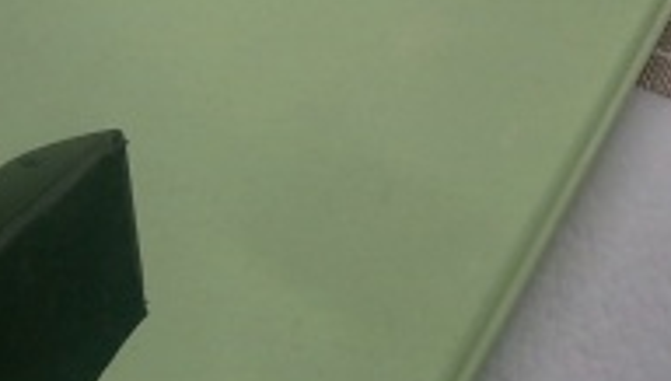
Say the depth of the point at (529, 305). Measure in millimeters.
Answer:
185 millimetres
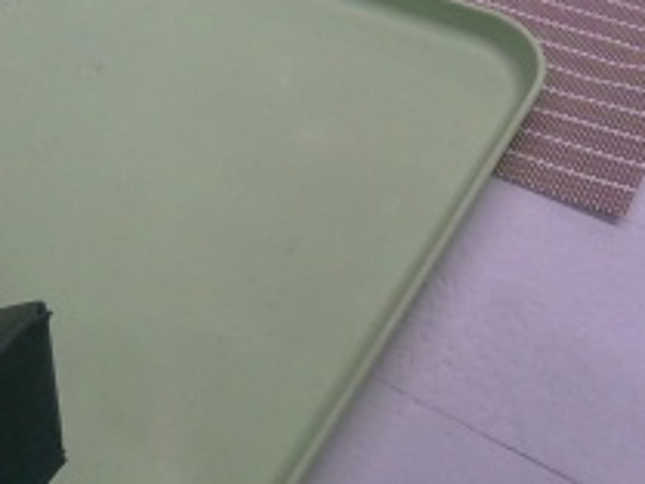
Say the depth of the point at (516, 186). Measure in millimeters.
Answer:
237 millimetres
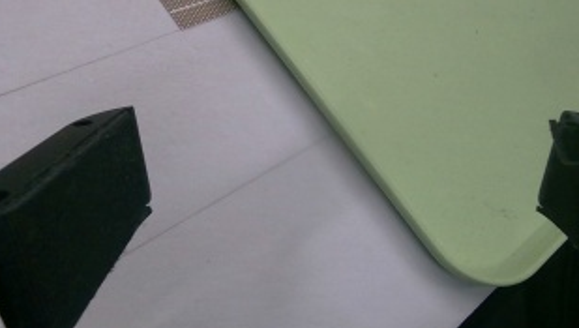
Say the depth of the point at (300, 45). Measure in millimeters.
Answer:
224 millimetres
